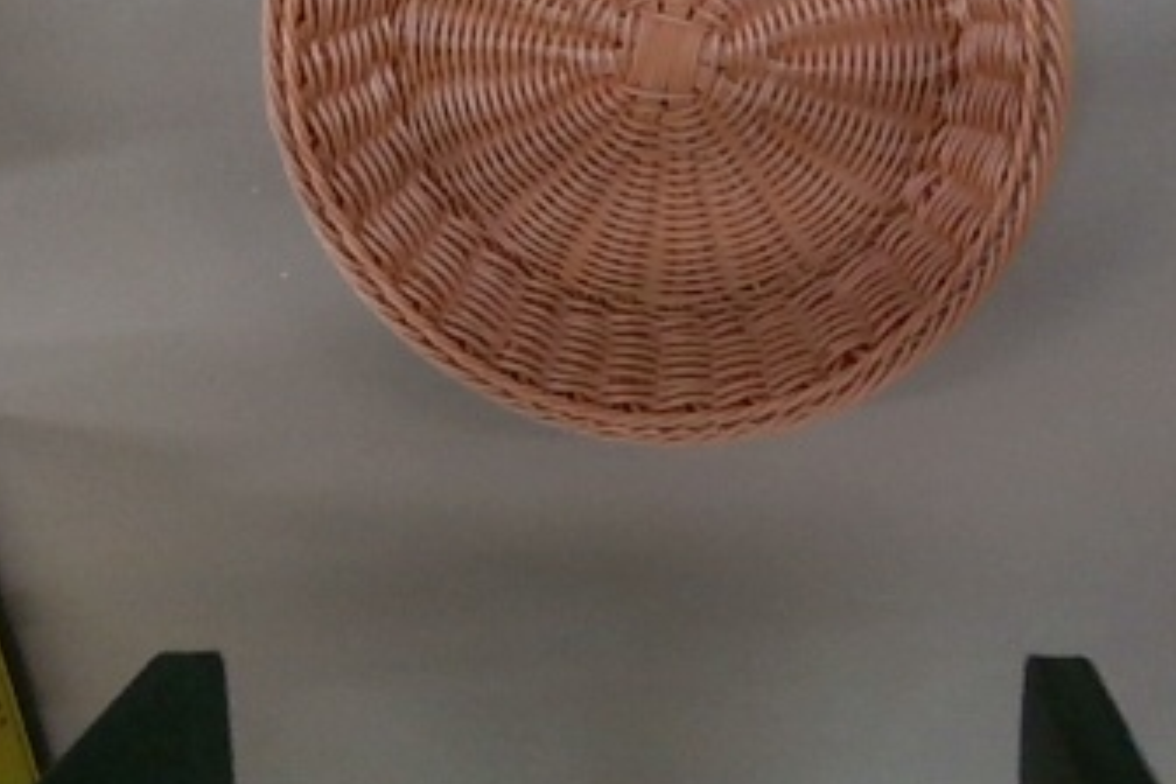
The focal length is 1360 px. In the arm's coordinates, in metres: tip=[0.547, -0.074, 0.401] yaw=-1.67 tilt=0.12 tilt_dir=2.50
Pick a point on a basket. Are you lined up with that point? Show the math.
Basket: pixel (670, 33)
Going straight down, the gripper lands at: (762, 111)
Offset right in the picture ≈ -0.035 m
Offset up in the picture ≈ 0.032 m
Picture right, in the arm's axes = (cos(yaw), sin(yaw)) = (cos(-1.67), sin(-1.67)) = (-0.099, -0.995)
Picture up, in the arm's axes = (-sin(yaw), cos(yaw)) = (0.995, -0.099)
Move = offset right × picture right + offset up × picture up = -0.035 × (-0.099, -0.995) + 0.032 × (0.995, -0.099) = (0.035, 0.032) m
Goal = tip + move = (0.547, -0.074) + (0.035, 0.032) = (0.582, -0.042) m
Distance to move = √(0.035² + 0.032²) = 0.047 m
Lined up (within 0.02 m)? 0.047 ≥ 0.02, so no
